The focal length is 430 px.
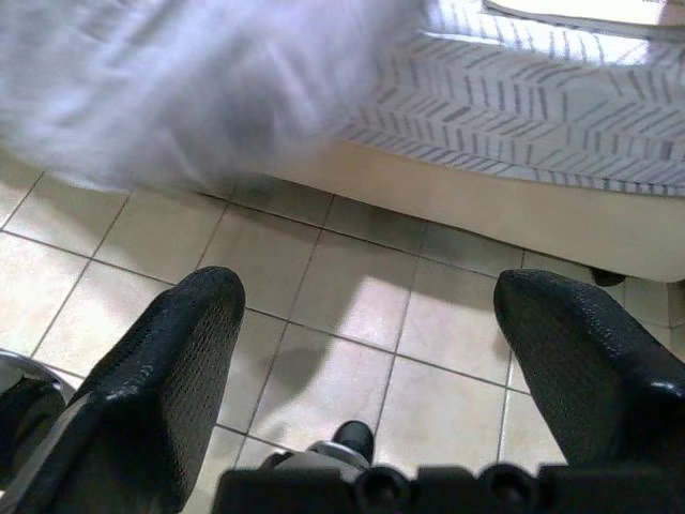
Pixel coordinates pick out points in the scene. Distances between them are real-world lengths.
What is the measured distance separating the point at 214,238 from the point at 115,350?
0.72 m

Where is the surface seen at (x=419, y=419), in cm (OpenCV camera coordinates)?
(11.5, 24.9, 64.4)

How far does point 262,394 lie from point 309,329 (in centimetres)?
12.2

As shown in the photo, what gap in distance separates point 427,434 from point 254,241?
1.371ft

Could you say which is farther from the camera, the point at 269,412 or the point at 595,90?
the point at 269,412

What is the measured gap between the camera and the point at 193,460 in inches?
2.82

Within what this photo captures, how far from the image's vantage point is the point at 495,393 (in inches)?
25.78

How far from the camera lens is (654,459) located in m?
0.06

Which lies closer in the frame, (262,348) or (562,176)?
(562,176)

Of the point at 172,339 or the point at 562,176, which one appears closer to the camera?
the point at 172,339

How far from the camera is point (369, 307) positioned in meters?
0.71

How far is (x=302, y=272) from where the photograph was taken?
2.393 ft

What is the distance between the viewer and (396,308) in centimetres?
70.6

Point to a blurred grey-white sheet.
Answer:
(202,76)

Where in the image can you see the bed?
(471, 209)

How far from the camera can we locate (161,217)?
0.78 meters

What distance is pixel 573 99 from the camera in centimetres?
42.0

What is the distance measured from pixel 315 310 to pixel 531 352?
629 millimetres

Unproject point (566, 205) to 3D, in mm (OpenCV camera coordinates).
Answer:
(293, -62, 560)

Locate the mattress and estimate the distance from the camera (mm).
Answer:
(535,118), 449 mm
